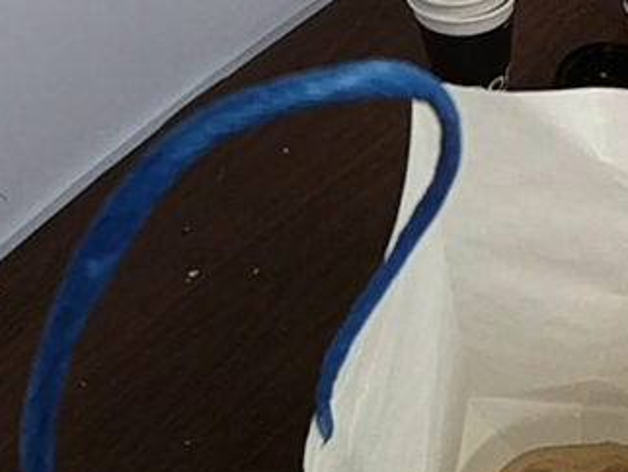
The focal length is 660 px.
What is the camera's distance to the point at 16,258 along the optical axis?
596 mm

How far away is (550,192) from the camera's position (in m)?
0.219

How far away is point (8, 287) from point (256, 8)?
0.385 metres

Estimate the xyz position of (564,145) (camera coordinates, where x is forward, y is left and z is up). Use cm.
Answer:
(19.5, -7.9, 2.8)

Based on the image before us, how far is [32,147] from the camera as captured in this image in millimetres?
598

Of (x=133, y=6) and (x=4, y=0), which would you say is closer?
(x=4, y=0)

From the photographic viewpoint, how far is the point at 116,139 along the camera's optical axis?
2.148ft

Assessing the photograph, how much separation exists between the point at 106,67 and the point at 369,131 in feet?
0.865

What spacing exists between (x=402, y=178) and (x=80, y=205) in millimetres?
312

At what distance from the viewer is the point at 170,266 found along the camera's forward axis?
0.541 meters

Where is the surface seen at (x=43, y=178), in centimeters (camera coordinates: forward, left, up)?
(62.5, 27.3, 5.6)

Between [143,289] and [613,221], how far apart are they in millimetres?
404

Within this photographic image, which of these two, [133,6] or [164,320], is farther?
[133,6]

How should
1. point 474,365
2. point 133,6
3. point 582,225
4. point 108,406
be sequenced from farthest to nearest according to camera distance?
point 133,6
point 108,406
point 474,365
point 582,225

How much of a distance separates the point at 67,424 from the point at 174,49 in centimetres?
37.7

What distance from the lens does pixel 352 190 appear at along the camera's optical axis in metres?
0.535

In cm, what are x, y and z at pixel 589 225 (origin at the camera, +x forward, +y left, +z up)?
(23.0, -10.3, 0.3)

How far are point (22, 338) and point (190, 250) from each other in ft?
0.571

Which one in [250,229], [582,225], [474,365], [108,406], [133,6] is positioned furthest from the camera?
[133,6]

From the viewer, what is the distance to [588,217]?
0.226 m

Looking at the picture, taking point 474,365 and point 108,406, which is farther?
point 108,406

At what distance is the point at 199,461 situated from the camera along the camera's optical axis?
43.7 centimetres

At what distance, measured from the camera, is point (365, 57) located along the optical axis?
0.624 m
